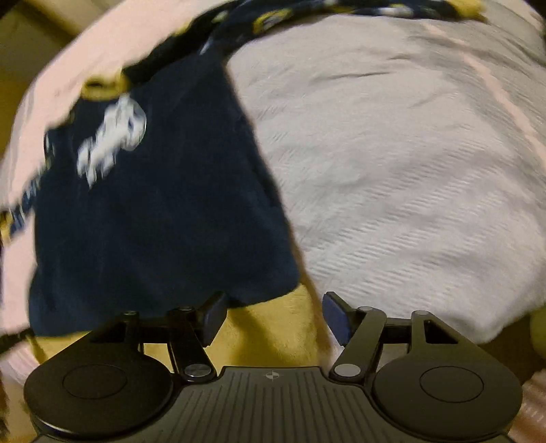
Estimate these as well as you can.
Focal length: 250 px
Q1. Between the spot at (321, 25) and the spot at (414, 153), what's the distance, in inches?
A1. Around 8.6 inches, point to point.

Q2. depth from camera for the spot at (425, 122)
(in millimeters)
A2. About 205 millimeters from the camera.

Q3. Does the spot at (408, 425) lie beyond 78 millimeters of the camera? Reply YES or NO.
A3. NO

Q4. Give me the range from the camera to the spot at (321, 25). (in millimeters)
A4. Approximately 243 millimeters.

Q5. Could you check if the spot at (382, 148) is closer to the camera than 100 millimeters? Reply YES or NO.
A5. NO

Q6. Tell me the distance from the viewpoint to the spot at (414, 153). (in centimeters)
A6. It's 20.3 centimeters away.

